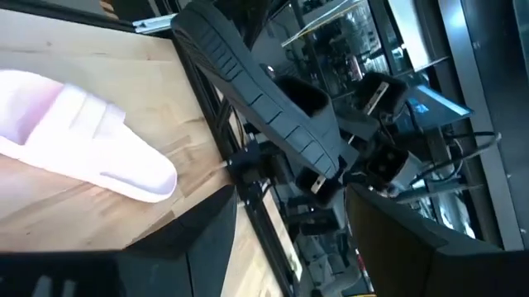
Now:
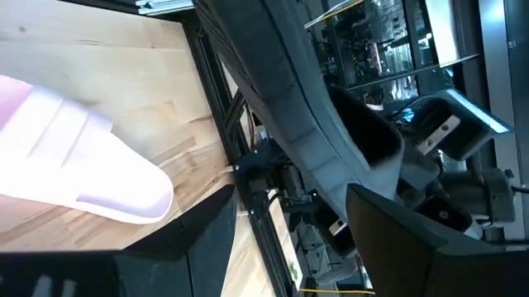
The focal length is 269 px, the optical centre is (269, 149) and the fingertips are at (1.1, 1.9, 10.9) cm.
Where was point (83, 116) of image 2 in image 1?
[104, 106]
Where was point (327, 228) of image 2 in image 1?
[310, 190]
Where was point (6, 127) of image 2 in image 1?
[48, 111]
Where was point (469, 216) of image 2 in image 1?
[407, 152]
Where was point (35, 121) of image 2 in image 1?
[70, 107]
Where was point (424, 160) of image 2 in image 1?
[368, 119]
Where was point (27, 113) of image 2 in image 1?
[63, 101]
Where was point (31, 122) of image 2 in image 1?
[67, 108]
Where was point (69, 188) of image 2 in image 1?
[95, 164]
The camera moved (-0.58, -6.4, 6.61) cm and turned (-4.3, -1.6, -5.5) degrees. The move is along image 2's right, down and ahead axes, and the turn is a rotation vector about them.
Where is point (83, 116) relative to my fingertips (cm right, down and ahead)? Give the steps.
Match in image 1: (104, 106)
Lens distortion: small
With the camera's turn undone = (104, 106) rotated by (4.3, 1.6, 5.5) degrees = (117, 71)
Disparity in y = 71 - 116 = -45 px
Pixels from centre = 71 - 149 = -78 px
Depth = (focal length * move down - pixels from centre * move ahead) / disparity = (269 * (-6.4) - (-78) * 6.61) / (-45) = (-1721.6 - (-515.58)) / (-45) = -1206.02 / (-45) = 26.8 cm
Right of the camera ≈ -18.8 cm
Down from the camera ≈ -3.3 cm
From the fingertips = (right, down, depth) - fingertips = (-18.8, -3.3, 26.8) - (1.1, 1.9, 10.9) = (-19.9, -5.2, 15.9) cm
Is that point where the fingertips would close? no
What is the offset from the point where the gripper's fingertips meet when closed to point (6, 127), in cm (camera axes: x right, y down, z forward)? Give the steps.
Match in image 1: (48, 111)
Lens distortion: small
With the camera's turn undone = (48, 111) rotated by (4.3, 1.6, 5.5) degrees = (62, 71)
Disparity in x = 62 - 6 = 56 px
Pixels from centre = 62 - 269 = -207 px
Depth = (focal length * move right - pixels from centre * move ahead) / disparity = (269 * (-0.58) - (-207) * 6.61) / 56 = (-156.02 - (-1368.27)) / 56 = 1212.25 / 56 = 21.6 cm
Right of the camera ≈ -21.5 cm
Down from the camera ≈ -1.8 cm
From the fingertips = (right, down, depth) - fingertips = (-21.5, -1.8, 21.6) - (1.1, 1.9, 10.9) = (-22.6, -3.7, 10.7) cm
Is that point where the fingertips would close? no
